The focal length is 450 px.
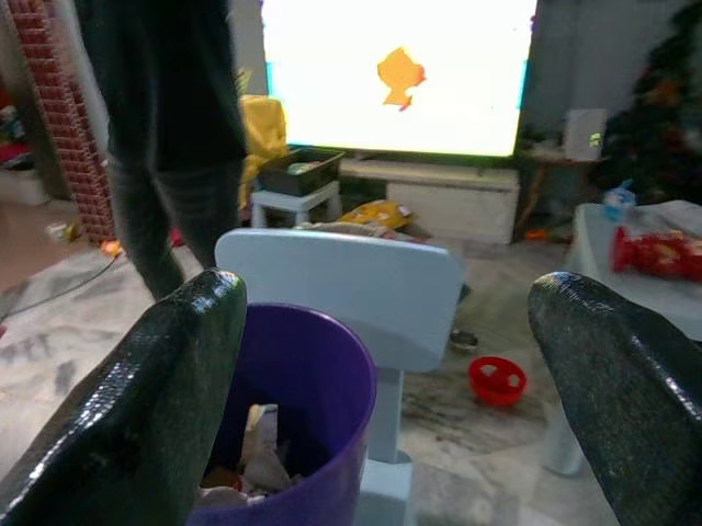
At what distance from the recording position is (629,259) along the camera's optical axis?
0.841 metres

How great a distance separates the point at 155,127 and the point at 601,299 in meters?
0.920

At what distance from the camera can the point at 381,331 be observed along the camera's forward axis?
64.1cm

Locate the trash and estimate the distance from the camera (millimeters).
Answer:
(256, 456), 565 millimeters

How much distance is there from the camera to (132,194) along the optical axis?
0.986m

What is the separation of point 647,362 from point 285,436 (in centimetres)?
60.4

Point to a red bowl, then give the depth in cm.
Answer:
(497, 378), 120.8 cm

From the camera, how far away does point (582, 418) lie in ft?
0.268

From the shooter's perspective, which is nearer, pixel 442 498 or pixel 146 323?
pixel 146 323

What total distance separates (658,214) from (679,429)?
1.229m

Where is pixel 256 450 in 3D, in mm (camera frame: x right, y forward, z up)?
(-118, 562, -246)

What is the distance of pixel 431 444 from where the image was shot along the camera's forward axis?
1.071 m

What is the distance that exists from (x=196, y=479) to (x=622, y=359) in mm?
72

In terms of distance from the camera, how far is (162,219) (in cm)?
105.7

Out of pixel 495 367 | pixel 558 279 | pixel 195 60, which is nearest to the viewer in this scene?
pixel 558 279

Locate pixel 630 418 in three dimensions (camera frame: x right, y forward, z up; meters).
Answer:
(0.043, 0.068, -0.025)

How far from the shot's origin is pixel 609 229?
1034 mm

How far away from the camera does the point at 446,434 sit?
1095mm

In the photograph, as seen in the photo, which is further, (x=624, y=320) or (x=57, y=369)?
(x=57, y=369)
